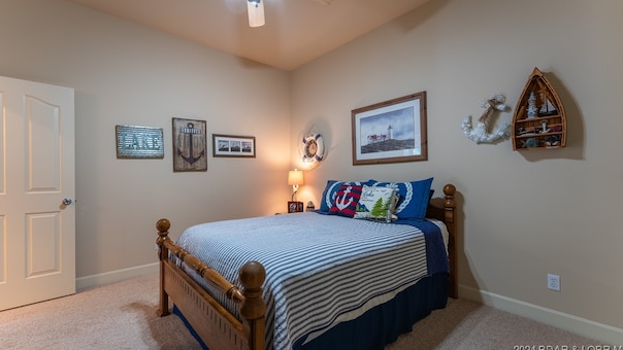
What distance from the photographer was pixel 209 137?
3.53m

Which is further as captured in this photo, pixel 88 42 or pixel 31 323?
pixel 88 42

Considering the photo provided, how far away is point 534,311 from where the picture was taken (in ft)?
6.97

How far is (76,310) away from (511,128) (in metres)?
3.73

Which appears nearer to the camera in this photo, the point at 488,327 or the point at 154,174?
the point at 488,327

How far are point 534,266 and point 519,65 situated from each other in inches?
60.3

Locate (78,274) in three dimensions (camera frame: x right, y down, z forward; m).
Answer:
(-2.26, 0.97, 2.70)

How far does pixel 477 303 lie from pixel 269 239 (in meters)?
1.91

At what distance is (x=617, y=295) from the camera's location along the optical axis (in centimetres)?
183

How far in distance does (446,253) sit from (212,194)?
2.69 metres

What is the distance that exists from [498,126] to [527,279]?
1207 mm

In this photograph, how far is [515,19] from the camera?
87.0 inches

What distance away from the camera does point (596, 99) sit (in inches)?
73.7

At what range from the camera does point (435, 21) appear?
105 inches

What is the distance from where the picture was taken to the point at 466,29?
2.47m

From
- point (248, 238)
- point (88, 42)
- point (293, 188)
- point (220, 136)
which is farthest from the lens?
point (293, 188)

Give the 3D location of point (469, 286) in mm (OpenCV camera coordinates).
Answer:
(1373, 973, 2469)

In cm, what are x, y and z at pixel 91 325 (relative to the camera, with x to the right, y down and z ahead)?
(-160, 110, 202)

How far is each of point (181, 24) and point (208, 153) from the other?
57.5 inches

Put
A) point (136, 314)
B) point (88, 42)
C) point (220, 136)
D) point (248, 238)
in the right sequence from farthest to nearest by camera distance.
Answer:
point (220, 136) → point (88, 42) → point (136, 314) → point (248, 238)

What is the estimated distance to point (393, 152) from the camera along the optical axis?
9.94ft

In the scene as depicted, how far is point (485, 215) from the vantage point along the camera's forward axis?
238 cm

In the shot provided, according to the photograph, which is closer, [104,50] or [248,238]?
[248,238]
